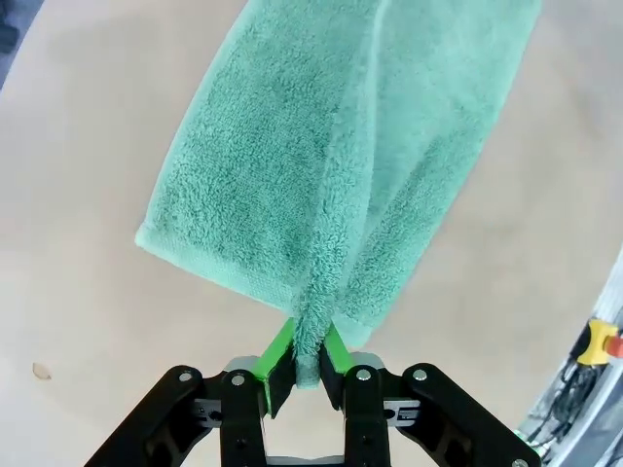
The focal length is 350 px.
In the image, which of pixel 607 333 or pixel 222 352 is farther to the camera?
pixel 607 333

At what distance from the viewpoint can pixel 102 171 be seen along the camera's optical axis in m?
0.194

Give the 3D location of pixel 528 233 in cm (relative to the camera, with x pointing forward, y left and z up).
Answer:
(26.1, -18.5, 0.5)

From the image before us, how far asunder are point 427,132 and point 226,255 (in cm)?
15.6

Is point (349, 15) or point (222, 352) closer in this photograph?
point (349, 15)

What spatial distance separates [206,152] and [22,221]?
0.145 meters

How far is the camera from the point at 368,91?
0.210 meters

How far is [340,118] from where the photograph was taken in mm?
212

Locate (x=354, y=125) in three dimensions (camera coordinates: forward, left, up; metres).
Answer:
(0.213, -0.028, 0.071)

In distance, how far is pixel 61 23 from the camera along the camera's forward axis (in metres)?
0.162

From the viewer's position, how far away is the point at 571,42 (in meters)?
0.227

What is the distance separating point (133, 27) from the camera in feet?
0.575

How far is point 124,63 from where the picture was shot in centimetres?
18.0

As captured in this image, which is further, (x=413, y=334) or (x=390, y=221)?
(x=413, y=334)

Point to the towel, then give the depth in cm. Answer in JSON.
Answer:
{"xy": [322, 174], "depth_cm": 21.6}

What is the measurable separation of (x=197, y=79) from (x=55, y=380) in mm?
257

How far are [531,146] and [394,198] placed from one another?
0.441 ft

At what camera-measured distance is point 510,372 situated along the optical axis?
299 millimetres
